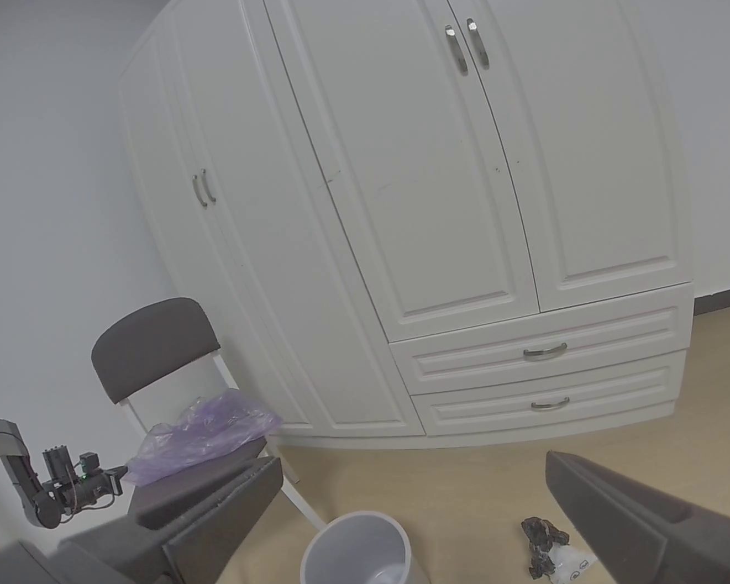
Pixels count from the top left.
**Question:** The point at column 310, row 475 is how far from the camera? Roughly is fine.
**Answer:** 98 cm

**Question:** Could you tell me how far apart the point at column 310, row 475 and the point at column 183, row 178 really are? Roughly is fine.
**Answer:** 114 cm

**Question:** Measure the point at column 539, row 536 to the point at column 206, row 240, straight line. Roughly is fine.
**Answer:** 118 cm

